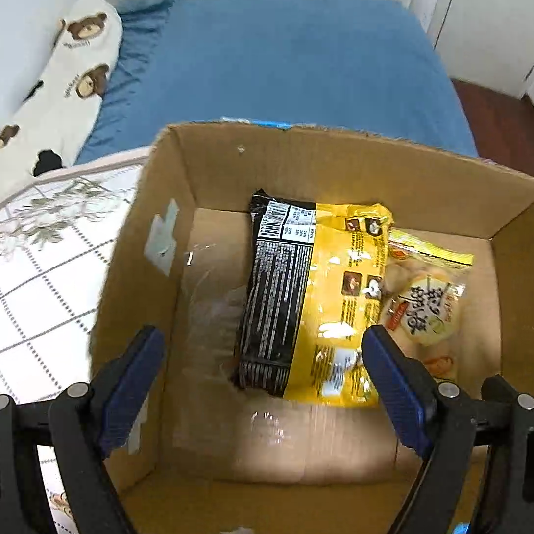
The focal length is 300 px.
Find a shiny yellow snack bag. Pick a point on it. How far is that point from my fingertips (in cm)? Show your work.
Where the fingertips would meet: at (258, 326), depth ≈ 13.1 cm
Shiny yellow snack bag: at (314, 286), depth ≈ 20.0 cm
Forward = object depth − fingertip depth = 20.0 − 13.1 = 6.9 cm
Right of the fingertips ≈ 3.8 cm
Down from the fingertips ≈ -0.9 cm
Total distance = √(forward² + right² + down²) = √(6.9² + 3.8² + (-0.9)²) = 7.9 cm
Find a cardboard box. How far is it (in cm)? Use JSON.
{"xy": [486, 202], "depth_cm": 19.5}
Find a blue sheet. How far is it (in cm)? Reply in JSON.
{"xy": [345, 62], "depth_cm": 82.0}
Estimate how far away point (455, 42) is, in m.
1.142
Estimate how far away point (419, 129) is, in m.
0.722
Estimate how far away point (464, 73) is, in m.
1.332
